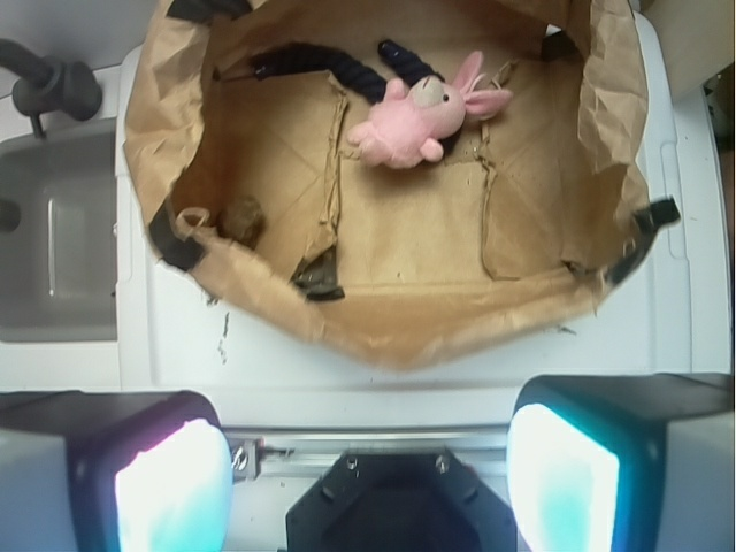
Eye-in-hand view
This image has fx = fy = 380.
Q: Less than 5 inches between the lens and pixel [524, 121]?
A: no
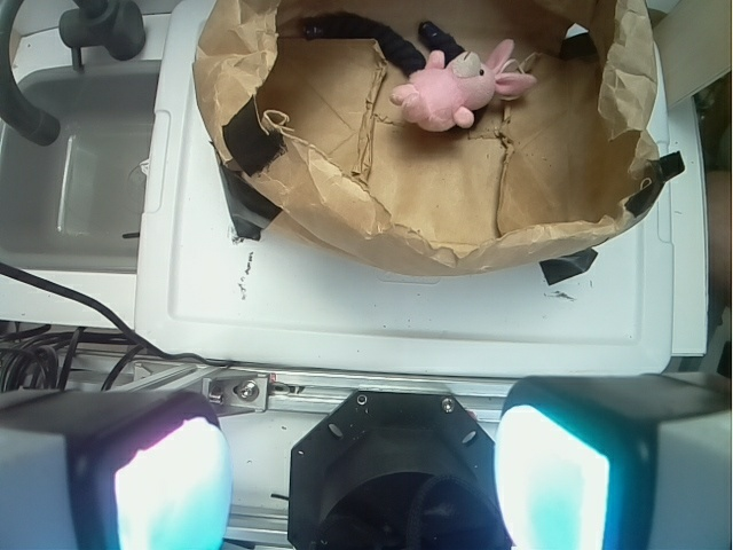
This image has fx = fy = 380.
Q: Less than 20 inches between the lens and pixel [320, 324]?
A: yes
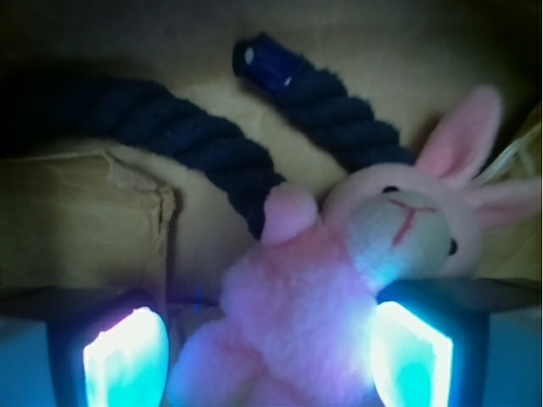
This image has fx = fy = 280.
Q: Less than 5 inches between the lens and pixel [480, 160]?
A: yes
